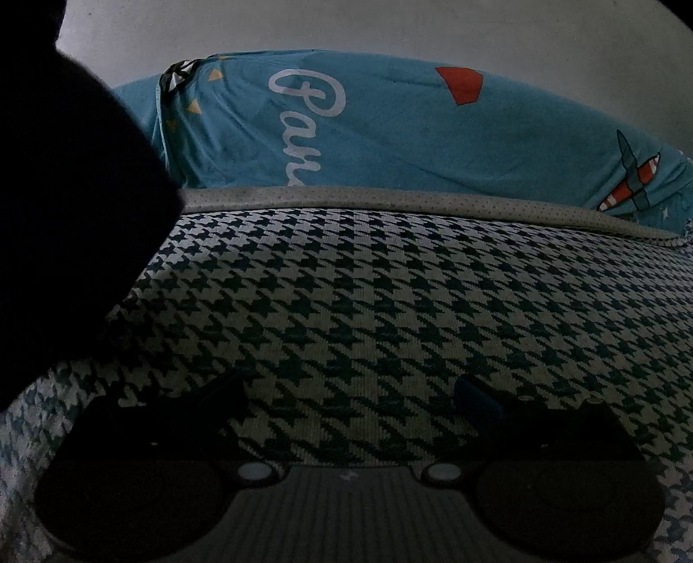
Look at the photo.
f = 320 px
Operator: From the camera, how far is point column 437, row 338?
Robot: 16.9 cm.
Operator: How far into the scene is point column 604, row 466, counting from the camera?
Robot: Approximately 4.6 cm.
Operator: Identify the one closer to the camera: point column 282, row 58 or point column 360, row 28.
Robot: The nearer one is point column 282, row 58.
